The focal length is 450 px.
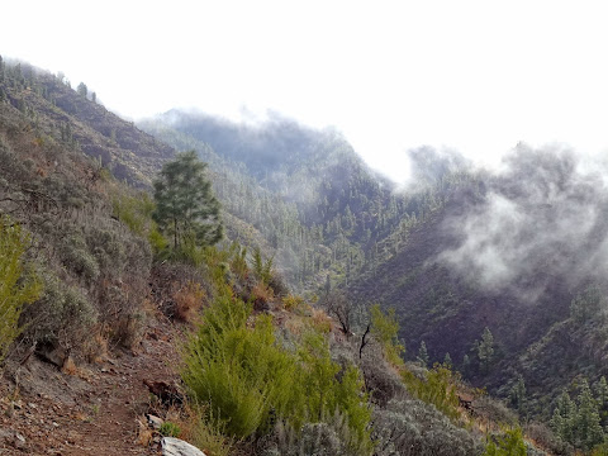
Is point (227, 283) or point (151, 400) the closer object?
point (151, 400)

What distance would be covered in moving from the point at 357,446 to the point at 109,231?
797cm

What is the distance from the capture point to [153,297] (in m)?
10.3

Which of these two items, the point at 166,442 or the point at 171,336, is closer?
the point at 166,442

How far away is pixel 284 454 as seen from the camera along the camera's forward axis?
172 inches

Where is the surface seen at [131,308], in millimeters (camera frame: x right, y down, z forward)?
(-2992, 1403, 7990)

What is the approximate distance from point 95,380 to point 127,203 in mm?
9916

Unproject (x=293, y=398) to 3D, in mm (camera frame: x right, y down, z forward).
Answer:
(-113, 1930, 5063)

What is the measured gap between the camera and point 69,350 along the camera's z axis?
19.4 ft

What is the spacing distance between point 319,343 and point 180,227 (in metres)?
11.7

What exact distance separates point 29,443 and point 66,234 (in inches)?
229

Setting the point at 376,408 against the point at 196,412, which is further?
the point at 376,408

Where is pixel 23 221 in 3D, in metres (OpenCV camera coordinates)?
(-4.59, -0.11, 7.67)

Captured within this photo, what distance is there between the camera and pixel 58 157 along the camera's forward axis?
18.5 m

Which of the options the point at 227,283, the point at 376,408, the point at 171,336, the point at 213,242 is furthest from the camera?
the point at 213,242

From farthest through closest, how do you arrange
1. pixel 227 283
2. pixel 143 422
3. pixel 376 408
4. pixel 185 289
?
pixel 227 283
pixel 185 289
pixel 376 408
pixel 143 422

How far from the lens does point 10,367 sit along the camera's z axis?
4.78 metres

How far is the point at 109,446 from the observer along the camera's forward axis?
4.24 meters

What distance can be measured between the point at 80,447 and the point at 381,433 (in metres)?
3.34

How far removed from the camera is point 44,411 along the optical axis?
15.1 ft

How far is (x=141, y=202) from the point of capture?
18.2 metres

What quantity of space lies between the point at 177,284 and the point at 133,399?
5626 millimetres

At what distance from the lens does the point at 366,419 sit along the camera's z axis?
465 cm
